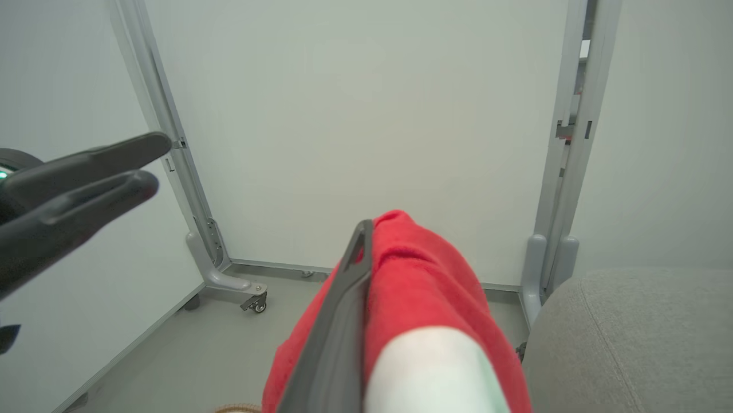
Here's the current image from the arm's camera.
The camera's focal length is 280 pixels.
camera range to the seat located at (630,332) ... 28 cm
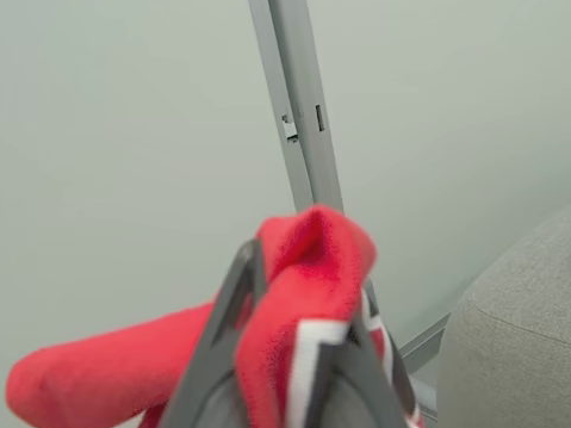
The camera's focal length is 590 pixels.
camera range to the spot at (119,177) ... 59 cm
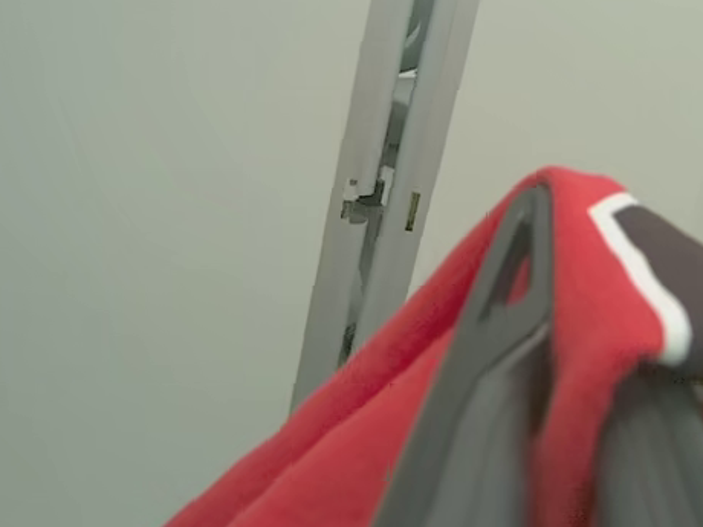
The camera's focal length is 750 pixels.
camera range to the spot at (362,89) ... 60 cm
